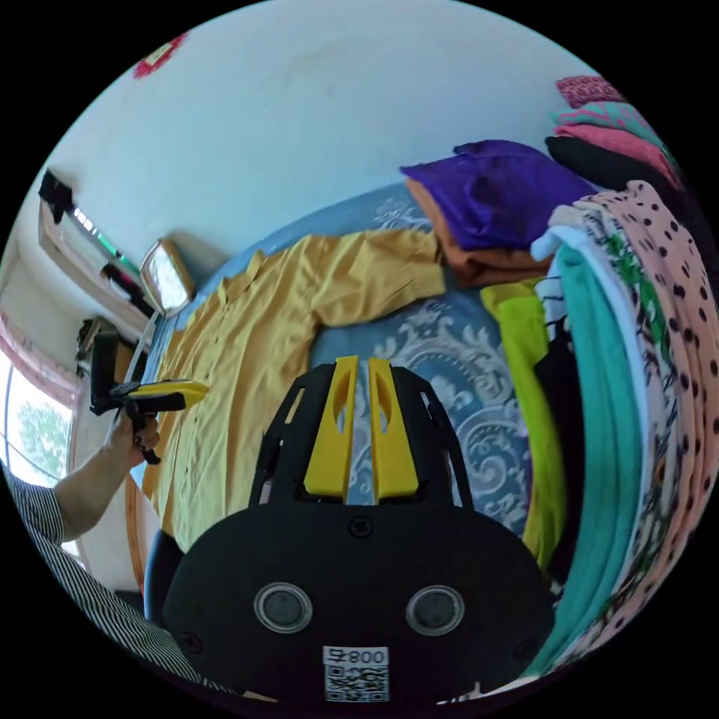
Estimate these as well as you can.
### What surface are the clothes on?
They are on a blue patterned cloth, apparently covering a bed.

### At what distance from the camera does point (535,377) appear (centimeters)?
13.9

### So how much further back is point (549,322) than point (320,497), then (centimeters)?
8.4

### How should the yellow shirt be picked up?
Gently pinch its edge or sleeve.

### what depth is the shirt near (247,374) at
Use centimeters.
33.9

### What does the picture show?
A person using hand-held grippers near a yellow button-up shirt laid out on a bed, with piles of folded clothes and fabrics beside it.

